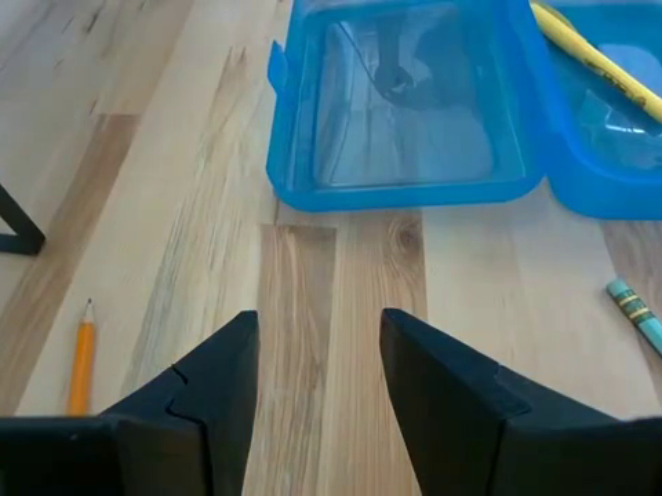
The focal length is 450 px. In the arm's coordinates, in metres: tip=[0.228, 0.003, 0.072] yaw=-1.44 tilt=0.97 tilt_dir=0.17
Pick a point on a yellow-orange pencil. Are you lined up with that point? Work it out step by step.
Yellow-orange pencil: at (84, 350)
Going straight down, the gripper lands at: (314, 426)
Error right in the picture ~ -0.103 m
Error up in the picture ~ 0.034 m
Picture right, in the arm's axes = (cos(yaw), sin(yaw)) = (cos(-1.44), sin(-1.44)) = (0.130, -0.991)
Picture up, in the arm's axes = (-sin(yaw), cos(yaw)) = (0.991, 0.130)
Move = error right * picture right + error up * picture up = -0.103 * (0.130, -0.991) + 0.034 * (0.991, 0.130) = (0.020, 0.106) m
Goal = tip + move = (0.228, 0.003) + (0.020, 0.106) = (0.248, 0.109) m
Length of the move = sqrt(0.020**2 + 0.106**2) = 0.108 m
Lined up (within 0.02 m)? 0.108 >= 0.02, so no
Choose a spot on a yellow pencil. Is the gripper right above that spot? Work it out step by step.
Yellow pencil: at (556, 28)
Going straight down, the gripper lands at: (314, 426)
Error right in the picture ~ 0.174 m
Error up in the picture ~ 0.247 m
Picture right, in the arm's axes = (cos(yaw), sin(yaw)) = (cos(-1.44), sin(-1.44)) = (0.130, -0.991)
Picture up, in the arm's axes = (-sin(yaw), cos(yaw)) = (0.991, 0.130)
Move = error right * picture right + error up * picture up = 0.174 * (0.130, -0.991) + 0.247 * (0.991, 0.130) = (0.267, -0.140) m
Goal = tip + move = (0.228, 0.003) + (0.267, -0.140) = (0.495, -0.137) m
Length of the move = sqrt(0.267**2 + (-0.140)**2) = 0.301 m
Lined up (within 0.02 m)? 0.301 >= 0.02, so no
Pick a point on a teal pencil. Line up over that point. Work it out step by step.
Teal pencil: at (629, 302)
Going straight down, the gripper lands at: (314, 426)
Error right in the picture ~ 0.142 m
Error up in the picture ~ 0.048 m
Picture right, in the arm's axes = (cos(yaw), sin(yaw)) = (cos(-1.44), sin(-1.44)) = (0.130, -0.991)
Picture up, in the arm's axes = (-sin(yaw), cos(yaw)) = (0.991, 0.130)
Move = error right * picture right + error up * picture up = 0.142 * (0.130, -0.991) + 0.048 * (0.991, 0.130) = (0.066, -0.134) m
Goal = tip + move = (0.228, 0.003) + (0.066, -0.134) = (0.294, -0.131) m
Length of the move = sqrt(0.066**2 + (-0.134)**2) = 0.149 m
Lined up already (within 0.02 m)? 0.149 >= 0.02, so no
